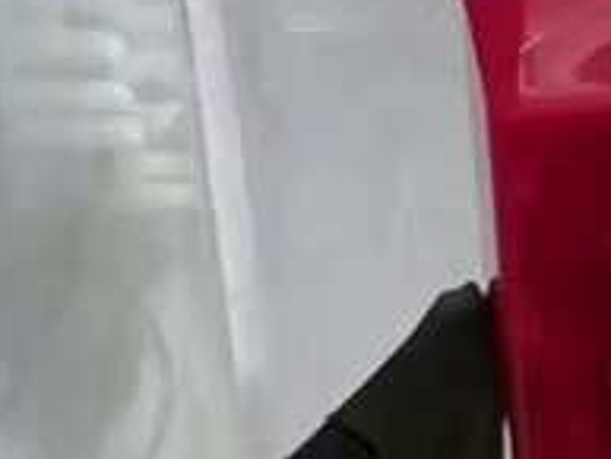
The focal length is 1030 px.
| depth reading for the spot at pixel (235, 128) | 26.8 cm |
| the spot at pixel (20, 394)–the spot at pixel (365, 295) distance | 8.0 cm |
| depth reading for the spot at pixel (381, 207) | 26.9 cm |
| depth of the spot at pixel (20, 394) | 22.8 cm |
| distance from the spot at pixel (112, 251) to the spot at pixel (479, 280) | 9.1 cm |
